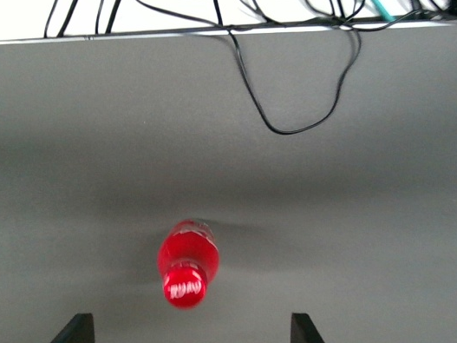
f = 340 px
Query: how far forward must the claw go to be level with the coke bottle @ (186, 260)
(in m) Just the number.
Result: 0.079
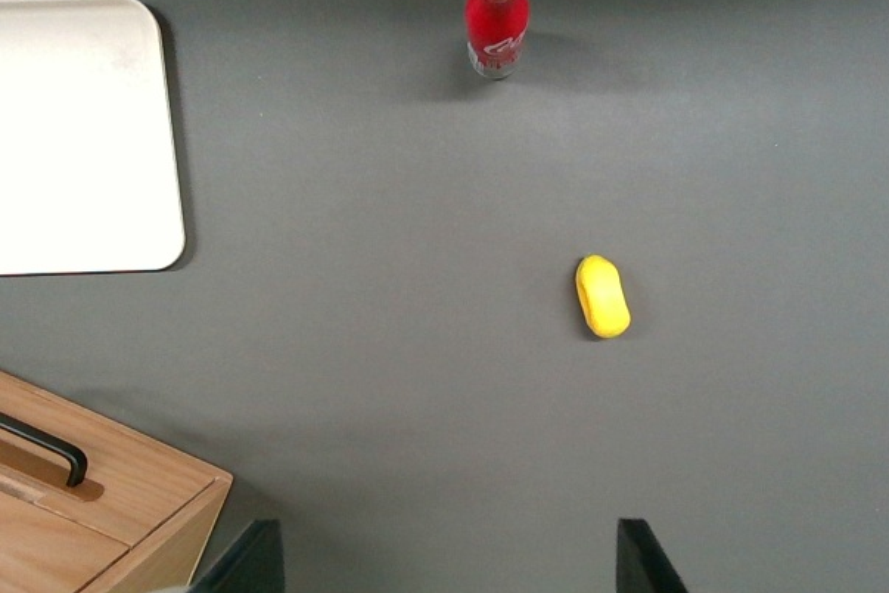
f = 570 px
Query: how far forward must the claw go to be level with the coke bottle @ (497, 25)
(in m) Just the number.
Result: 0.310
